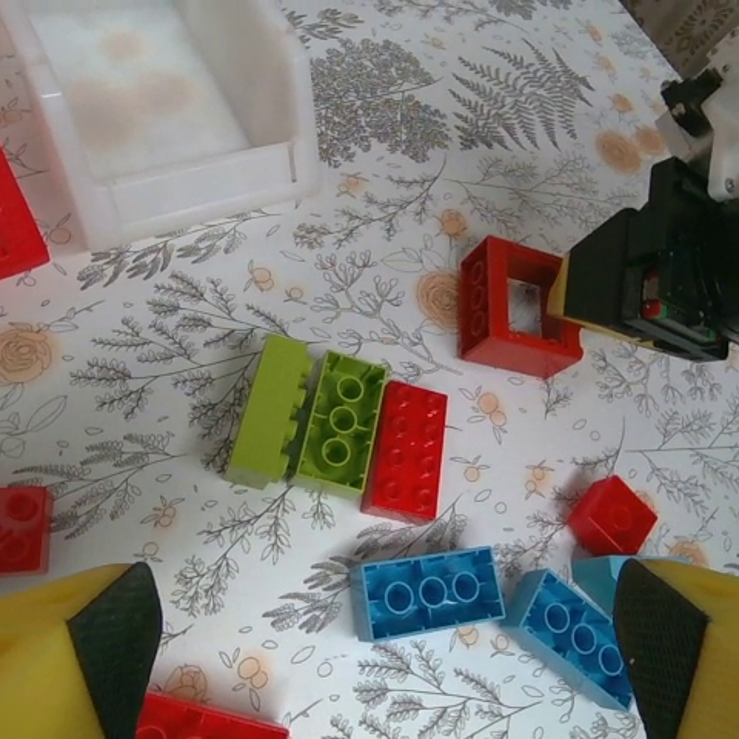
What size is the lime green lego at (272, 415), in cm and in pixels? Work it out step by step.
Actual span ≈ 6.8 cm
Edge pixels: (251, 486), (296, 341)
Span in the image = √((296 − 251)² + (486 − 341)²) = 152 px
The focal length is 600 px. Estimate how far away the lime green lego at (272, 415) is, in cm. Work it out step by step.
Distance from the camera = focal length × actual span / span in the image = 600 × 6.8 / 152 = 26.8 cm
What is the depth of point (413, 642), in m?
0.27
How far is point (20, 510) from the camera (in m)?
0.23
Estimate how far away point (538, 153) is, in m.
0.43
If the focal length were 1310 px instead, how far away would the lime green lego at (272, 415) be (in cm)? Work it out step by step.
Distance from the camera = focal length × actual span / span in the image = 1310 × 6.8 / 152 = 58.6 cm
